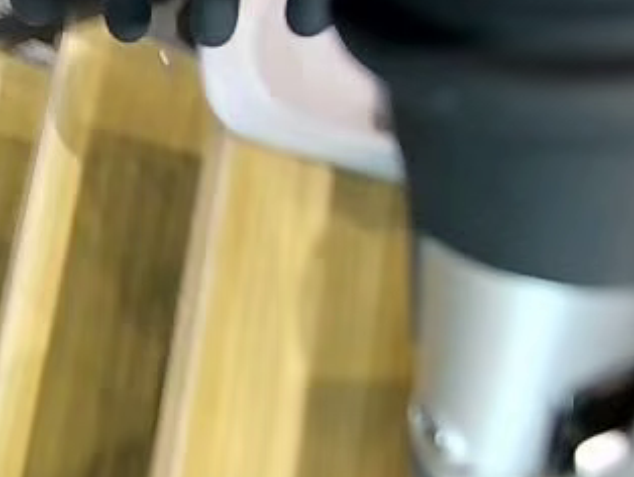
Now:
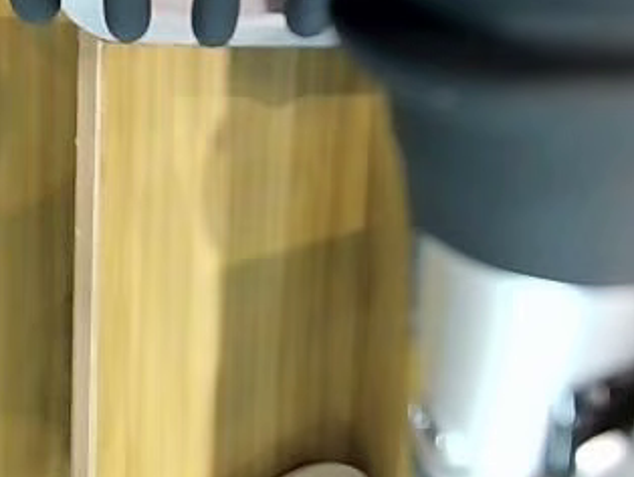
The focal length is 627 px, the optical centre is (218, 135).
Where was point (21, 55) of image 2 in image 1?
[123, 162]
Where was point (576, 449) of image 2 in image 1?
on the gripper
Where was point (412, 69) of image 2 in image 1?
on the gripper
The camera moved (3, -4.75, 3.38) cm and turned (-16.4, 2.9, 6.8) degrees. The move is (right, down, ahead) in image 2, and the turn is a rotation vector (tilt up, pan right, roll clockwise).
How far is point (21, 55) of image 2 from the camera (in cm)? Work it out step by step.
Match in image 1: (123, 162)
Lens distortion: small
Without the rotation = (123, 162) rotated by (16.4, -2.9, -6.8) degrees = (80, -7)
Parallax in y = -7 - 55 = -62 px
Pixels from centre = -7 - 135 = -142 px
Depth = (focal length · move down - pixels from centre · move ahead) / parallax = (627 · (-4.75) - (-142) · 3.38) / (-62) = (-2978.25 - (-479.96)) / (-62) = -2498.29 / (-62) = 40.3 cm
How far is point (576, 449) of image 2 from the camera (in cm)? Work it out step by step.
Match in image 1: it moves with the camera, so can't triangulate
Depth by eye ≈ 8.0 cm
